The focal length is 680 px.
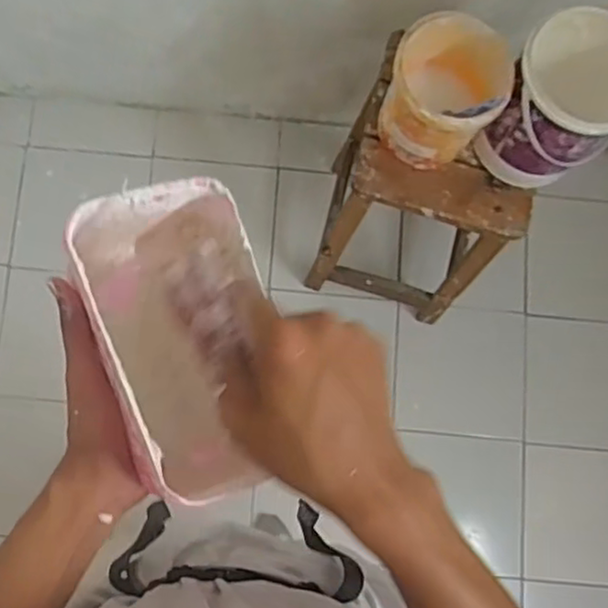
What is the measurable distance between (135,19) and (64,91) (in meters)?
0.28

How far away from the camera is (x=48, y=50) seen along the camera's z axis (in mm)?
1447

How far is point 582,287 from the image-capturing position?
172.7 cm

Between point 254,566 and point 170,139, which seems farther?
point 170,139

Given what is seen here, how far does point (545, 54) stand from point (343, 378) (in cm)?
81.4

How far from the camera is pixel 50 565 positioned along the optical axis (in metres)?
0.39

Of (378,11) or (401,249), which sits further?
(401,249)

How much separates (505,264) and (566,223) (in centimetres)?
18.5

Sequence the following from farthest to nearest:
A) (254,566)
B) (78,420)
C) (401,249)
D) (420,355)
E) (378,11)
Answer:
1. (420,355)
2. (401,249)
3. (378,11)
4. (254,566)
5. (78,420)

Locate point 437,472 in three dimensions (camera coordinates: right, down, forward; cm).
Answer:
(39.3, 50.7, 205.0)

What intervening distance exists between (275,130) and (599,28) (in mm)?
846

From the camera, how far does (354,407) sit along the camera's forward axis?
1.115ft

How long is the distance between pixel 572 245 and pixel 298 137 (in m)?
0.70

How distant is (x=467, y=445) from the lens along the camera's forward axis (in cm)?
199.5

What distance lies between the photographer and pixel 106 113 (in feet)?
5.18

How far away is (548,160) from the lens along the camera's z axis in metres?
1.07

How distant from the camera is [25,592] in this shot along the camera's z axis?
0.38 m

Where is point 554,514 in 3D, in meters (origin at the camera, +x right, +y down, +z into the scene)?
(0.590, 0.506, 1.655)

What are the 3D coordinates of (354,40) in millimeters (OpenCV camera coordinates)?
(91, -496, 1388)

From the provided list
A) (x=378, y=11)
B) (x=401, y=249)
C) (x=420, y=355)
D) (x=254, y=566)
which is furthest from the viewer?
(x=420, y=355)

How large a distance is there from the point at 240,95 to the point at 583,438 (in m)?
1.12

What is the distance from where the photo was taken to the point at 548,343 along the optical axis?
171.6 cm

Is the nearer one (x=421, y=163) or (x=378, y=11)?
(x=421, y=163)
